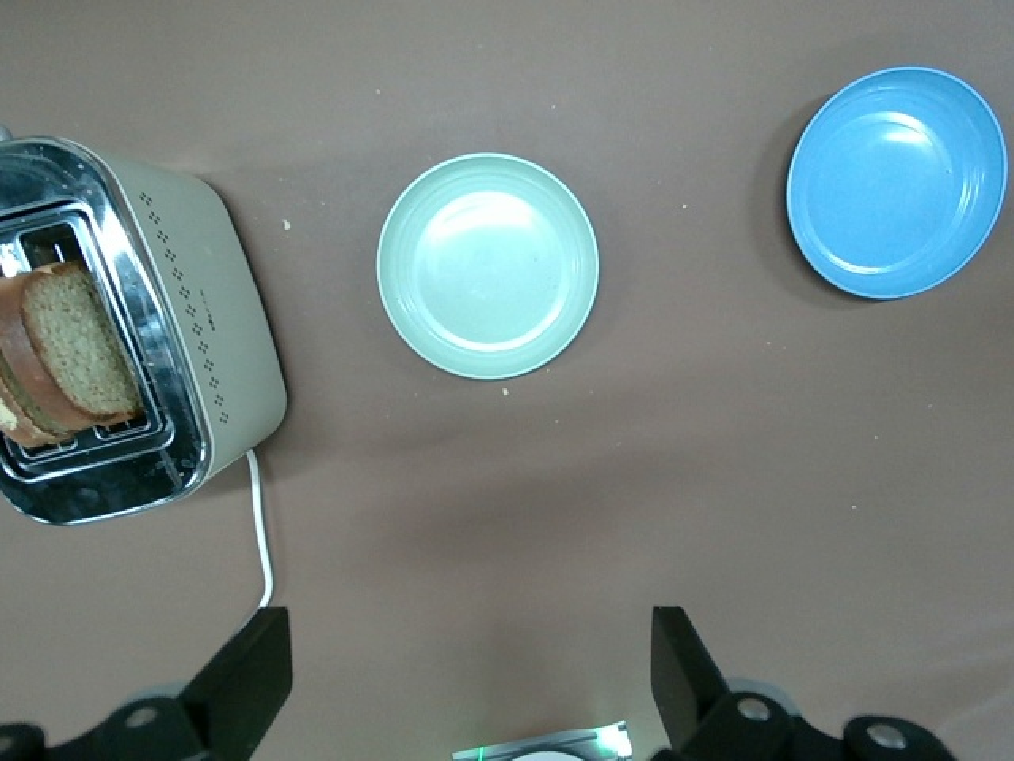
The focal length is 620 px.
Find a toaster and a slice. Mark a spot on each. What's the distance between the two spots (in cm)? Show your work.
Toaster: pixel (152, 237), depth ≈ 40.8 cm
Slice: pixel (60, 347), depth ≈ 37.0 cm
Difference in the image plane ≈ 8.4 cm
Depth difference = 40.8 - 37.0 = 3.8 cm
Straight-line distance = √(difference in the image plane² + depth difference²) = √(8.4² + 3.8²) = 9.2 cm
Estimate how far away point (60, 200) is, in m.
0.38
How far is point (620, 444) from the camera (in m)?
0.61
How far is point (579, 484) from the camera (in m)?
0.61
